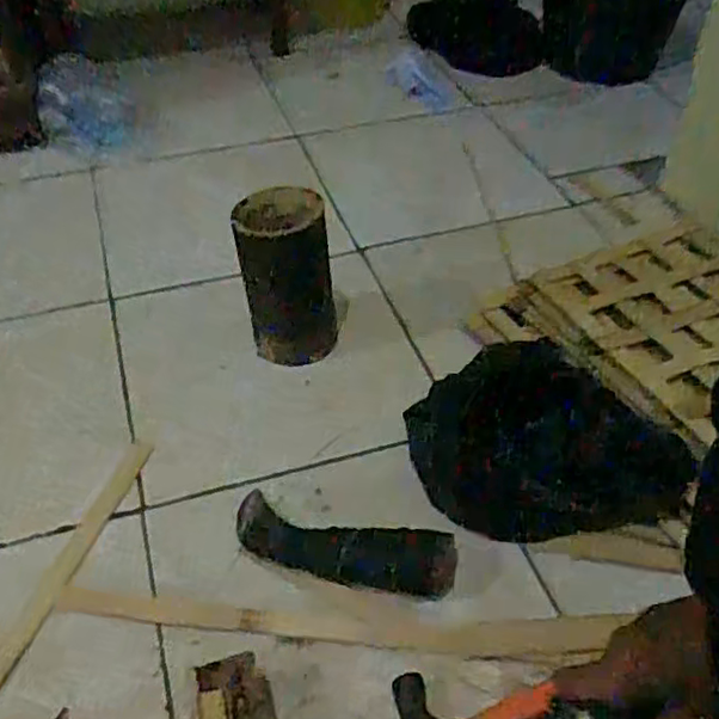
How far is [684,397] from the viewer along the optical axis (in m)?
0.694

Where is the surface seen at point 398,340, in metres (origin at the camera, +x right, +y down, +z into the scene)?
(0.041, -0.019, 0.800)

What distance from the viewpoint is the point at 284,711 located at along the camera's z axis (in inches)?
21.31

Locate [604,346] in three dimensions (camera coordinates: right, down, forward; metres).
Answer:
(0.241, -0.012, 0.746)

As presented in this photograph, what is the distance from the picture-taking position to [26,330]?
84.1cm

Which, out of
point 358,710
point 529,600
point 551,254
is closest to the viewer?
point 358,710

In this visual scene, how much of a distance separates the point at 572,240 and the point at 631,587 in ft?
1.684

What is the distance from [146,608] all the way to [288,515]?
0.135 meters

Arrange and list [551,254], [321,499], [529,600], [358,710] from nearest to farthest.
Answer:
[358,710]
[529,600]
[321,499]
[551,254]

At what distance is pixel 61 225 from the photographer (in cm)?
113.7

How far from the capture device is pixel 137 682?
1.829 ft

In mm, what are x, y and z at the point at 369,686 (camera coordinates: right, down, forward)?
(7, 239, 557)

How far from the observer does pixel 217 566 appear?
2.046 ft

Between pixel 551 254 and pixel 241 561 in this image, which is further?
pixel 551 254

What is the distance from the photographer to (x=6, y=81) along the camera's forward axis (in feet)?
3.237

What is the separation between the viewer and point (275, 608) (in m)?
0.600

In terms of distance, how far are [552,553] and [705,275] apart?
0.382 m

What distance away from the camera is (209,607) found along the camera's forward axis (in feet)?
1.970

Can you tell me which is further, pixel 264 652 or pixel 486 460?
pixel 486 460

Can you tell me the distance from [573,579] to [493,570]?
2.57 inches

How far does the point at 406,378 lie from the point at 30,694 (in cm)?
43.4

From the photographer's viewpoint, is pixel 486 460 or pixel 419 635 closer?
pixel 419 635

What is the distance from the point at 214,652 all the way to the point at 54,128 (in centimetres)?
76.0
